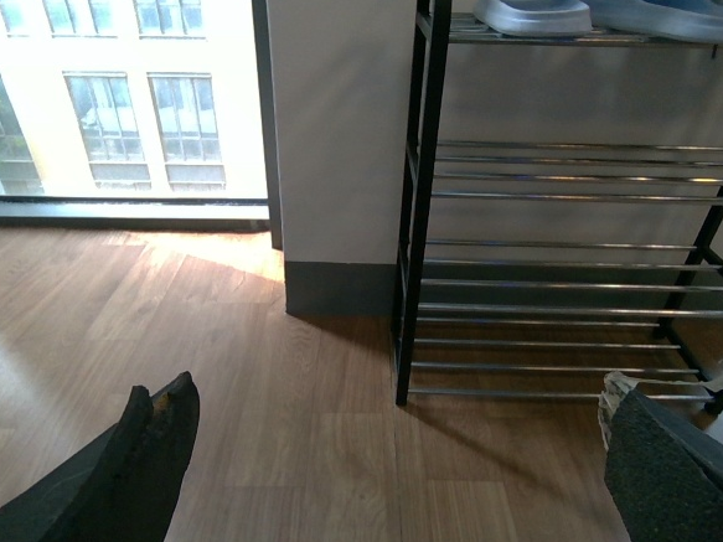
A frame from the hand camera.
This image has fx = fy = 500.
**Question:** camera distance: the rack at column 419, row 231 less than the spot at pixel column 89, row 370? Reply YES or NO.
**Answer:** YES

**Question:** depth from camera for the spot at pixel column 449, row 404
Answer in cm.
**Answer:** 76.3 cm

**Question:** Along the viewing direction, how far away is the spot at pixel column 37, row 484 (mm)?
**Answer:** 66 mm

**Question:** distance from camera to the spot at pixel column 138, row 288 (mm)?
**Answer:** 1025 mm

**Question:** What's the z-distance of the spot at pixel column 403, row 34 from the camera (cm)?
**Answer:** 66.7 cm

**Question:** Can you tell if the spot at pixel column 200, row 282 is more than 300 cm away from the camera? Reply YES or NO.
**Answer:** NO

